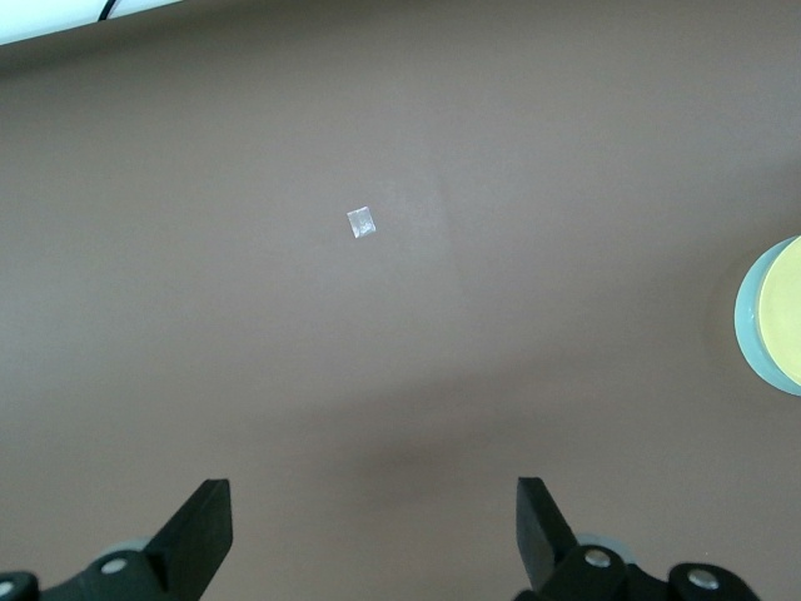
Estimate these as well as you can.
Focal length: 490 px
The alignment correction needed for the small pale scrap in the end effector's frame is 3.9 cm left and 12.5 cm up.
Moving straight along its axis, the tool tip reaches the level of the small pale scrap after 38.3 cm.
